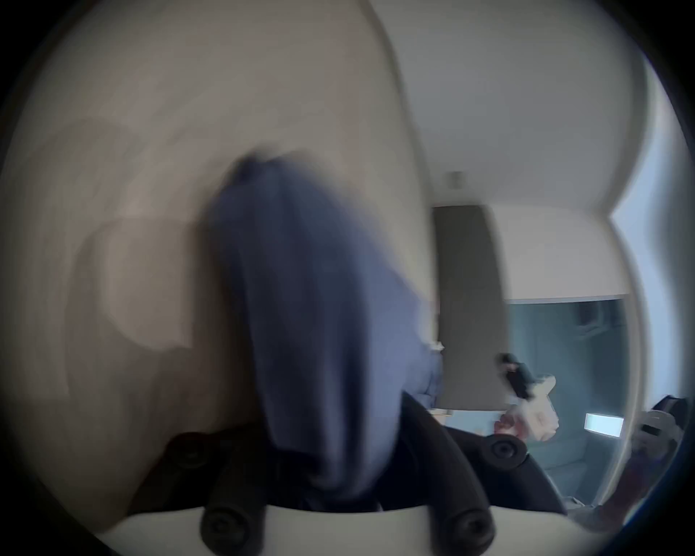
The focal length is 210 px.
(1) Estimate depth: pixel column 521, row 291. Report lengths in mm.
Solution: It's about 1071 millimetres away.
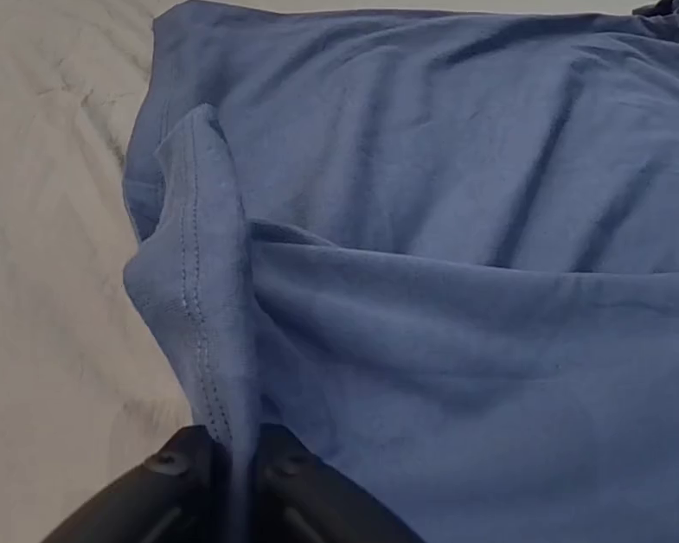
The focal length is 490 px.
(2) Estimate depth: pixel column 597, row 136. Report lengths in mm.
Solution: It's about 282 millimetres away.
